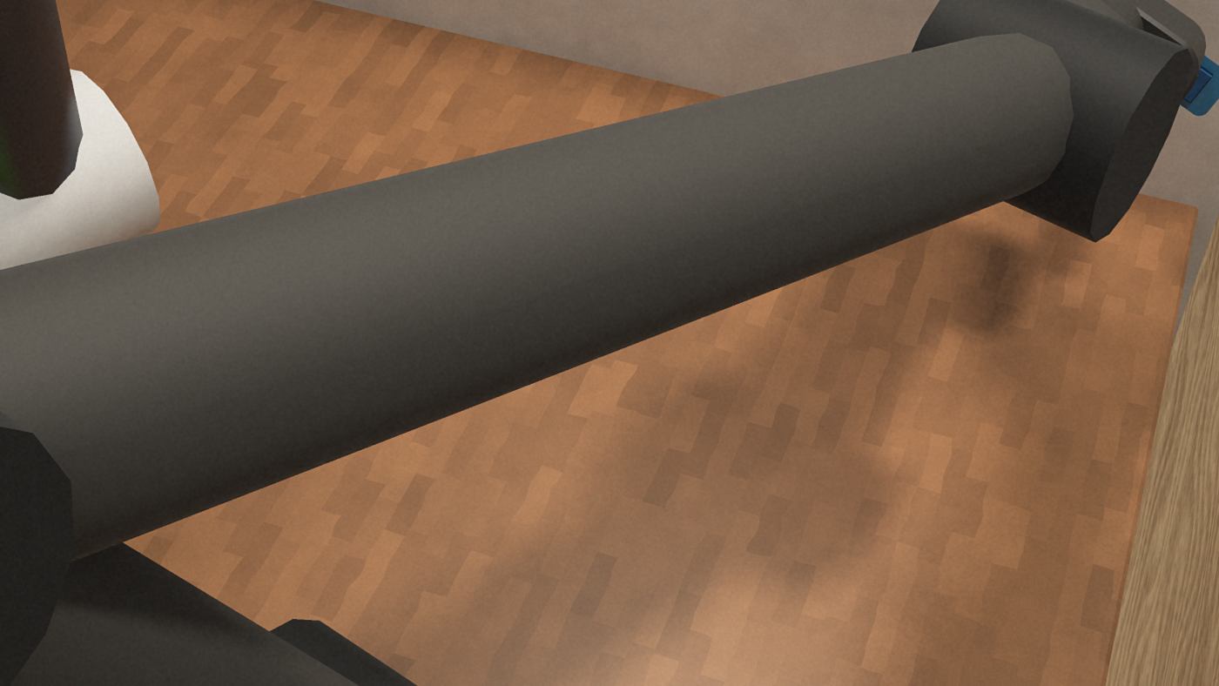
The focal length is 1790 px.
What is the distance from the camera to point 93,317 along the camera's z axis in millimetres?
312

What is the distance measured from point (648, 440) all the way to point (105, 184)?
0.261 m

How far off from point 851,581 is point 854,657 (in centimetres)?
3.8

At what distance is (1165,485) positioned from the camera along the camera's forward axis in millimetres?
1764

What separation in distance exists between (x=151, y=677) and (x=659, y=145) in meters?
0.173

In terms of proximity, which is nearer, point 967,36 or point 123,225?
point 967,36

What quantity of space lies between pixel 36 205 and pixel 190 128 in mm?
264

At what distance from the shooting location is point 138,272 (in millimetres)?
326

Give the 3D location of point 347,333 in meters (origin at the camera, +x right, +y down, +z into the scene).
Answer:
(-0.051, -0.002, 0.348)

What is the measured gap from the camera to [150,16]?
1.022 m

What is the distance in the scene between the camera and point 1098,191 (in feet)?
1.913

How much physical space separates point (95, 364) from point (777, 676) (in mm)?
462

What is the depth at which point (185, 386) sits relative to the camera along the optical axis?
1.047ft

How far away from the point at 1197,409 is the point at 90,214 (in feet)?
4.555

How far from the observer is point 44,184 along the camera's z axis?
2.279 ft

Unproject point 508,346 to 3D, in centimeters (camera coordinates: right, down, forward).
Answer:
(-2.2, 0.1, 38.5)

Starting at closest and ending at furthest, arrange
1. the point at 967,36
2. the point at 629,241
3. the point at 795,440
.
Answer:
the point at 629,241 < the point at 967,36 < the point at 795,440

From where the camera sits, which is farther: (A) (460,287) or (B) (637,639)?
(B) (637,639)

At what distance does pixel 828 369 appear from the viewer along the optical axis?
2.754 feet

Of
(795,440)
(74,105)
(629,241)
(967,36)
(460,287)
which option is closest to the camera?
(460,287)

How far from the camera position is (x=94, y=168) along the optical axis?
2.327 feet

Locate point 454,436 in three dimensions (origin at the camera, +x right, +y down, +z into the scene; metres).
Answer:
(-0.070, 0.042, 0.807)
